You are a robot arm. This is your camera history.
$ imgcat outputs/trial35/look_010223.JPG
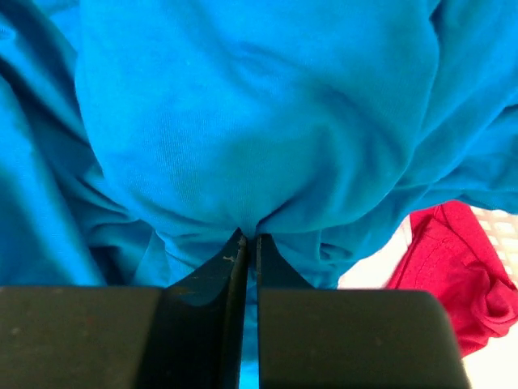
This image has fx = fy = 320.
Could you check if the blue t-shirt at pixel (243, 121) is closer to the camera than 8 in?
Yep.
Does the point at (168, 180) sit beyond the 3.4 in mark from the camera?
Yep.
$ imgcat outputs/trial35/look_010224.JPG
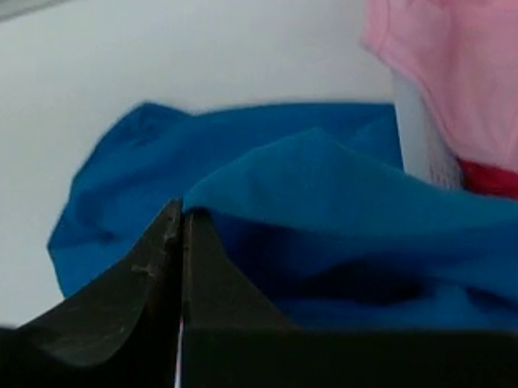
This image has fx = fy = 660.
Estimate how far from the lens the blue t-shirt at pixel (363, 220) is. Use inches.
Around 6.2 in.
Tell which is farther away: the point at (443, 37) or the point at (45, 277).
The point at (45, 277).
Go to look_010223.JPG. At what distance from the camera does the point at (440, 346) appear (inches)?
Around 1.2 in.
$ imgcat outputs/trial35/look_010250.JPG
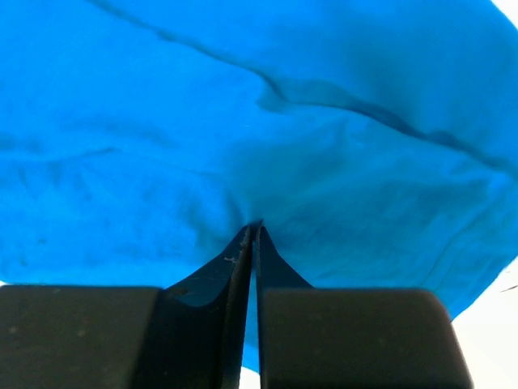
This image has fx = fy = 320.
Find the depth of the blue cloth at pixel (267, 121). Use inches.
Around 5.4 in.
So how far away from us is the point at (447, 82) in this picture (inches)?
Around 5.3 in.
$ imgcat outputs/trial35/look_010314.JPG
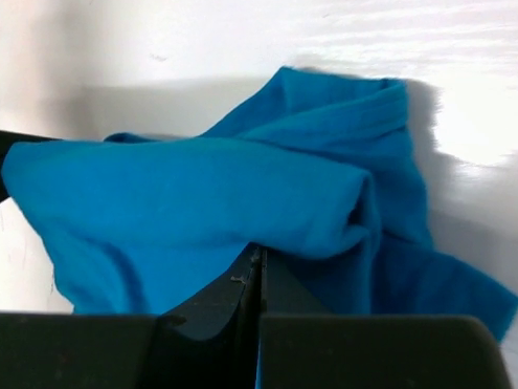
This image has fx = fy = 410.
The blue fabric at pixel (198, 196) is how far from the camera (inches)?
Around 6.2 in.
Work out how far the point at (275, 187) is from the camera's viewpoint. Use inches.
Around 5.5 in.
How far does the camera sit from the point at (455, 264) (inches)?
Around 5.3 in.
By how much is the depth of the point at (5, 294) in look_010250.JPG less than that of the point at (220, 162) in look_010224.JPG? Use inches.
19.0 in.
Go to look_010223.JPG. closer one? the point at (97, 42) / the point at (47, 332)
The point at (47, 332).
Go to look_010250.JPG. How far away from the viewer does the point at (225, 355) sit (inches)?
Around 2.4 in.
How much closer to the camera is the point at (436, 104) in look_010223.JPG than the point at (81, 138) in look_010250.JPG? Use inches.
0.9 in.
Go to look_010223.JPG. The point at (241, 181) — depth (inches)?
Around 4.8 in.
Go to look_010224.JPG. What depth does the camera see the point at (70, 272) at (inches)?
Around 21.1 in.
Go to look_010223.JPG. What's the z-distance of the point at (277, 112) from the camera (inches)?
Around 4.4 in.
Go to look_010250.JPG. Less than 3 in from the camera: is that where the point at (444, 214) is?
Nope.
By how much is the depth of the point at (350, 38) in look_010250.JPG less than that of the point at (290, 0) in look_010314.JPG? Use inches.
1.5 in.
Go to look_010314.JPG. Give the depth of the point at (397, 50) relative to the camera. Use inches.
Around 5.7 in.
